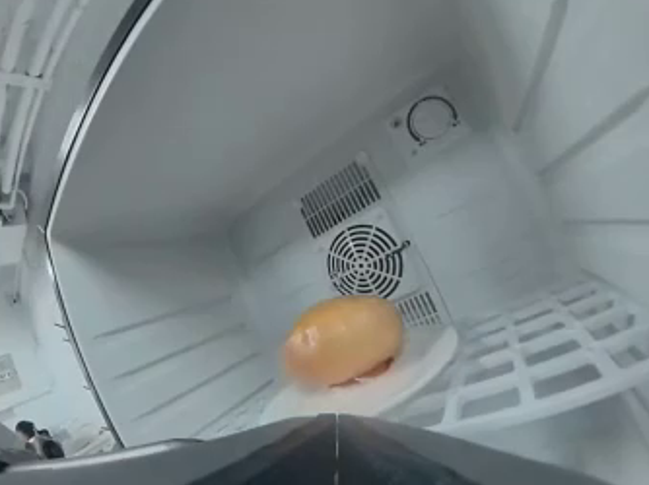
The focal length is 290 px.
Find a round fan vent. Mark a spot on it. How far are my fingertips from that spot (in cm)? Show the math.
Where the fingertips would meet: pixel (322, 407), depth ≈ 10.7 cm
Round fan vent: pixel (362, 258), depth ≈ 30.2 cm
Forward = object depth - fingertip depth = 30.2 - 10.7 = 19.5 cm
Right of the fingertips ≈ 2.9 cm
Down from the fingertips ≈ -6.4 cm
Total distance = √(forward² + right² + down²) = √(19.5² + 2.9² + (-6.4)²) = 20.7 cm
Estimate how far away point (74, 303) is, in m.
0.21
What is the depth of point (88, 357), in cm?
20.5
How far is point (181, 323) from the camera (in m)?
0.29
